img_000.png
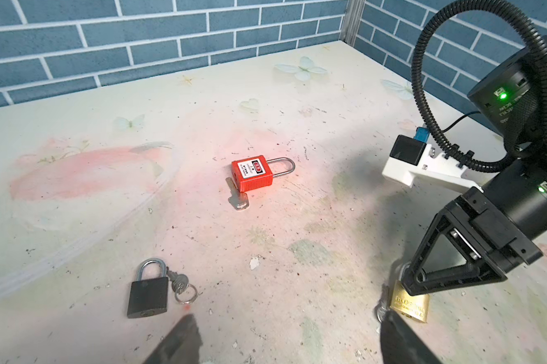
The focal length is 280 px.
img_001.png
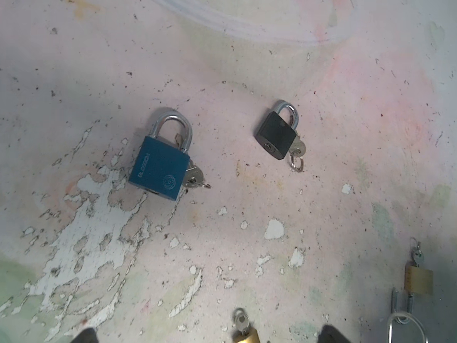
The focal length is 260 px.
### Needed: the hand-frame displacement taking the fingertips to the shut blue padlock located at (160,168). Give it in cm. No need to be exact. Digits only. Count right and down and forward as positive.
-3, -1, +12

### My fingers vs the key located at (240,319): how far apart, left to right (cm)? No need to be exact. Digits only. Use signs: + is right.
+3

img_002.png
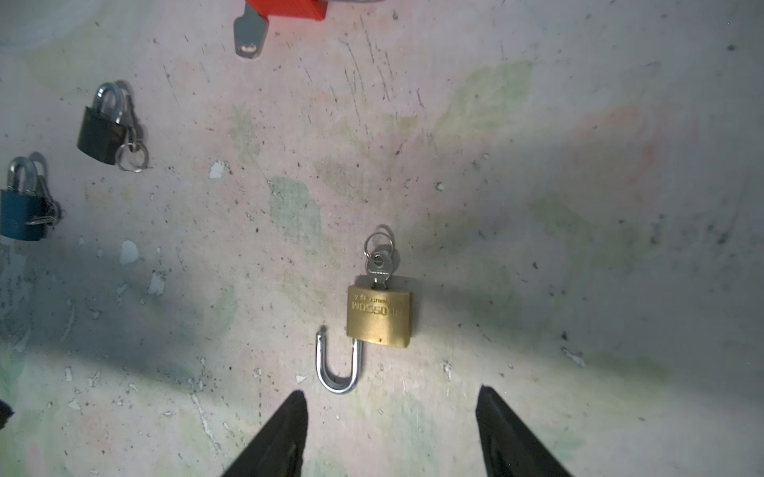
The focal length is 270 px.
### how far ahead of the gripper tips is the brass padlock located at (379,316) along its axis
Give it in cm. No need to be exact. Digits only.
5

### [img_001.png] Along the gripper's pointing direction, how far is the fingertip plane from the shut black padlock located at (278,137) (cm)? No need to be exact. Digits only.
17

